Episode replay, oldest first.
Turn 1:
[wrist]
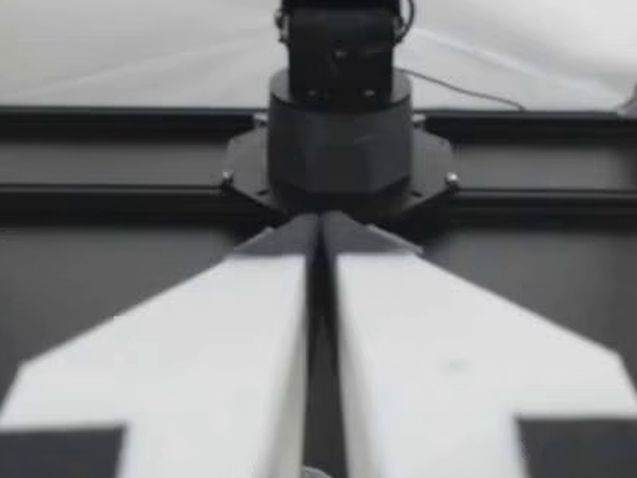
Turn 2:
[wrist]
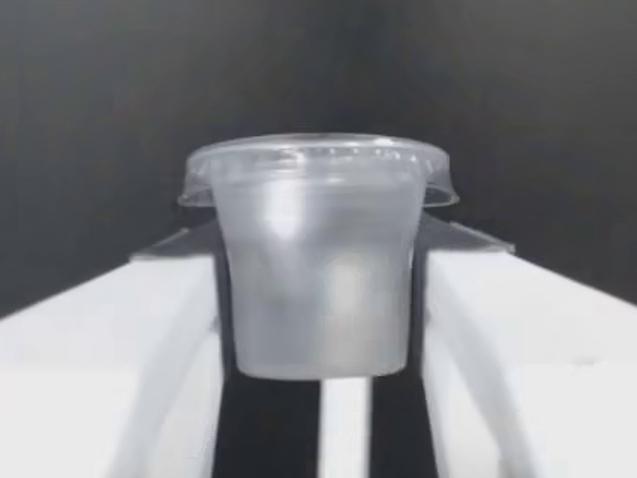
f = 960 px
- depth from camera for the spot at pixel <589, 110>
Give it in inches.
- About 8.2 inches.
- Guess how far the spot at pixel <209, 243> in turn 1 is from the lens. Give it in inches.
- It's about 28.9 inches away.
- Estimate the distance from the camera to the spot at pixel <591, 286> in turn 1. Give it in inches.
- About 26.6 inches from the camera.
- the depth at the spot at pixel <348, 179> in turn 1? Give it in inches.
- I'd say 29.1 inches.
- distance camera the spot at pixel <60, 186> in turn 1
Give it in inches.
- Roughly 30.8 inches from the viewpoint.
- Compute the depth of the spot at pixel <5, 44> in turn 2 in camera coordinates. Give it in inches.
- About 8.7 inches from the camera.
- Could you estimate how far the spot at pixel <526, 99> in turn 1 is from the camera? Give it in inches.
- Maybe 39.2 inches.
